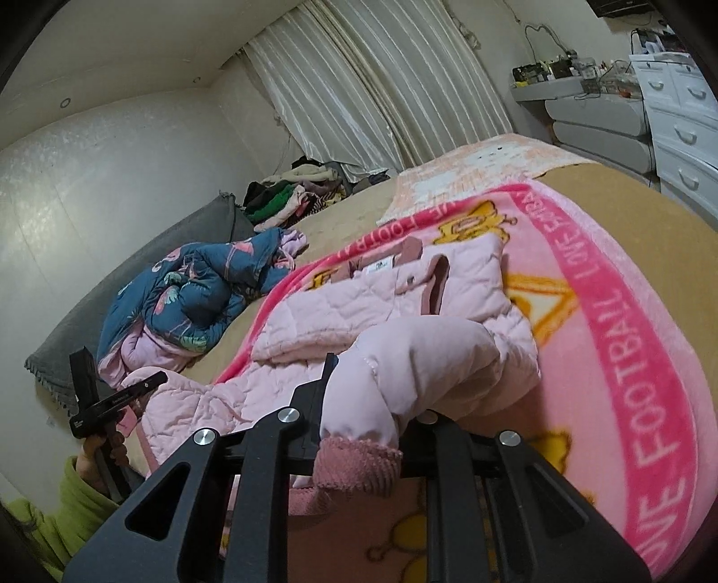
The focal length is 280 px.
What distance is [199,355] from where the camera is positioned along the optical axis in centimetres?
96.5

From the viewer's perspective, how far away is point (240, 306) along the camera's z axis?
107.5cm

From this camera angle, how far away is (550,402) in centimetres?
21.5

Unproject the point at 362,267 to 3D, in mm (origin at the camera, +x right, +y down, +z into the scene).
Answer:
(14, -69, 704)

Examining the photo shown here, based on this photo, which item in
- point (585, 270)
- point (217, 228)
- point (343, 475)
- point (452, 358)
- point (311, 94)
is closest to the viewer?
point (343, 475)

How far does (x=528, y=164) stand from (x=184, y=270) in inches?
58.49

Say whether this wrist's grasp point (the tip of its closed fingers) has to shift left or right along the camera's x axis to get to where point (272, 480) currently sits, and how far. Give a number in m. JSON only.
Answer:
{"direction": "left", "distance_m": 0.022}

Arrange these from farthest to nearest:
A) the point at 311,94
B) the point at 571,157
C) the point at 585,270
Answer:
the point at 311,94 > the point at 571,157 > the point at 585,270

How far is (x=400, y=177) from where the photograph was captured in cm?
155.4

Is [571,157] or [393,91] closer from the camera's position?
[571,157]

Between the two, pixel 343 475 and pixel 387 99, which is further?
pixel 387 99

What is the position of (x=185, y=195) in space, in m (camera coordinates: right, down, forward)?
(-1.531, -0.882, 1.989)

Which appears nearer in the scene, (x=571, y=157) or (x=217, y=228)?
(x=571, y=157)

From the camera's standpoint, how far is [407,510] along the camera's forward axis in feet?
0.682

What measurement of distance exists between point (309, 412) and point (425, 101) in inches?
113.57

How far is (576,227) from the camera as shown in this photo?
0.378 metres

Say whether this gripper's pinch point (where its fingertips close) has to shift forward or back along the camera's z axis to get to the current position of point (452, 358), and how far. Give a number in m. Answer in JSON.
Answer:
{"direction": "back", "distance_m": 0.038}

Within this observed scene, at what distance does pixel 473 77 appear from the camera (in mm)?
1850

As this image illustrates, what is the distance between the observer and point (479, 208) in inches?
24.76

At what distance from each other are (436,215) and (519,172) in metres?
0.353

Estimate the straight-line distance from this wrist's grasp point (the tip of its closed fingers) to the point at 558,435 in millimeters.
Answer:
222

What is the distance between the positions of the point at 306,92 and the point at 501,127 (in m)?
2.010

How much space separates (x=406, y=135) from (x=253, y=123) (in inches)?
70.22

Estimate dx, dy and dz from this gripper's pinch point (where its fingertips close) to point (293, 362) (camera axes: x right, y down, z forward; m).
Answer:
(-0.123, 0.093, 0.375)

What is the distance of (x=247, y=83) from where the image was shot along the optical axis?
7.621 ft

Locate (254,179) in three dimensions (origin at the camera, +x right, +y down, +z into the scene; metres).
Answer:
(-1.179, -1.326, 2.820)

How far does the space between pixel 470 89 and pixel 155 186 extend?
3.008 metres
